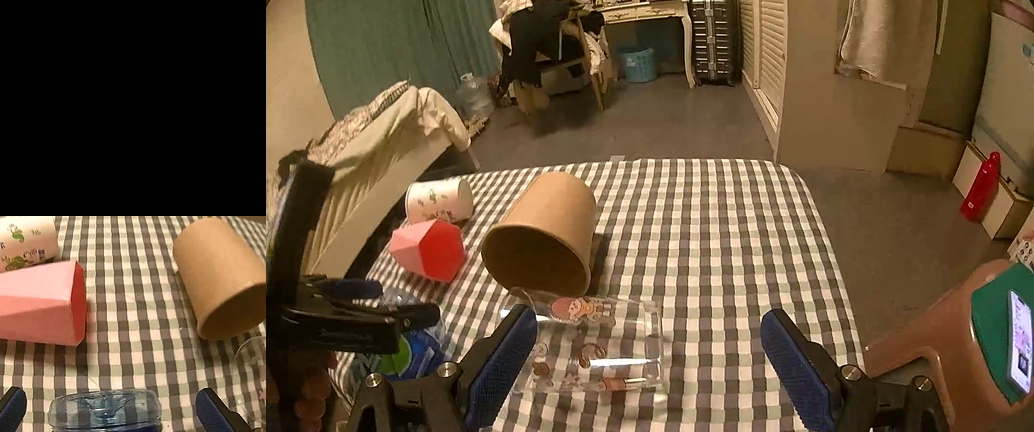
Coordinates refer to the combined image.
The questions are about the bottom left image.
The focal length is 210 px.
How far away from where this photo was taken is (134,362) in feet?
0.57

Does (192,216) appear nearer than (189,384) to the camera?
No

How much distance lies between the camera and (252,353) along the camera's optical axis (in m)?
0.19

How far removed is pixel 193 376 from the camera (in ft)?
0.57

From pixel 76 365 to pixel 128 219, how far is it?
0.20 m

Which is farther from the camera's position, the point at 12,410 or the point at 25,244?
the point at 25,244

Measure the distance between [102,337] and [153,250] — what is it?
12.2 centimetres

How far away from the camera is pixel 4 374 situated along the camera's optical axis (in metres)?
0.15

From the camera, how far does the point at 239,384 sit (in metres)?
0.17

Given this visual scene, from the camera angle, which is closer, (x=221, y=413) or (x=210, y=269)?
(x=221, y=413)

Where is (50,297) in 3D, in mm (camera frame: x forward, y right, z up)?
(125, -52, 17)

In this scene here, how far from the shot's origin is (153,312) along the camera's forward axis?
0.644 feet

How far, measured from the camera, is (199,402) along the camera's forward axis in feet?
0.36

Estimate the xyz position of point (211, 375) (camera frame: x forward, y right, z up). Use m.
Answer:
(0.176, 0.073, -0.046)

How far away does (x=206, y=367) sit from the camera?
179 mm

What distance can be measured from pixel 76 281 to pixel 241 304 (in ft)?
0.50

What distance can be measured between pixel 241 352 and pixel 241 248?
103 millimetres
